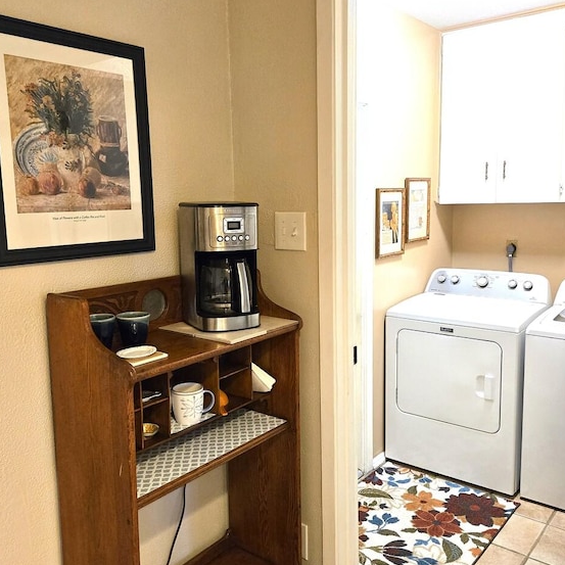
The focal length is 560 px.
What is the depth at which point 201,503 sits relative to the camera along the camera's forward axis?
1.95 metres

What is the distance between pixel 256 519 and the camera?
1.94 meters

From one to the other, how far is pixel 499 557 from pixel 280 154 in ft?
5.98

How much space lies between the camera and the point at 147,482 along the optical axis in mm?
1393

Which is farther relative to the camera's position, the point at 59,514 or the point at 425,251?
the point at 425,251

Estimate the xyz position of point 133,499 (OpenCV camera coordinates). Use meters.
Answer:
(-0.34, 0.50, 1.29)

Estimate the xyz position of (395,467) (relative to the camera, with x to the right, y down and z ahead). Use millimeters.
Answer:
(615, 1002, 3034)

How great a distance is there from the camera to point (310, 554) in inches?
74.8

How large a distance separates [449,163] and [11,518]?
8.94 ft

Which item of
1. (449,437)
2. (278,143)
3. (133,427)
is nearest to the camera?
(133,427)

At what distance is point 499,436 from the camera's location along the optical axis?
2.69m

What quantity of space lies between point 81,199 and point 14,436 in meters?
0.63

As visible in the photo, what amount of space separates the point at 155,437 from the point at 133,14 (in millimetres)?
1183

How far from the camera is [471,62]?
3.01 meters

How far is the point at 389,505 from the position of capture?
2658 mm

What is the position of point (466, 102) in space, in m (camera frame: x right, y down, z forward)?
(1.02, -0.99, 3.06)

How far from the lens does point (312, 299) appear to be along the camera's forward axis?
71.0 inches

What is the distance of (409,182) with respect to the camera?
2977 mm

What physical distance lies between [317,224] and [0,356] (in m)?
0.96

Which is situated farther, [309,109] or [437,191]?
[437,191]

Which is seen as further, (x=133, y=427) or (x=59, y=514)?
(x=59, y=514)

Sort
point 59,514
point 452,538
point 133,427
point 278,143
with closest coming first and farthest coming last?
point 133,427 < point 59,514 < point 278,143 < point 452,538

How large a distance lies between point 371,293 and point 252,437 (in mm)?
1312
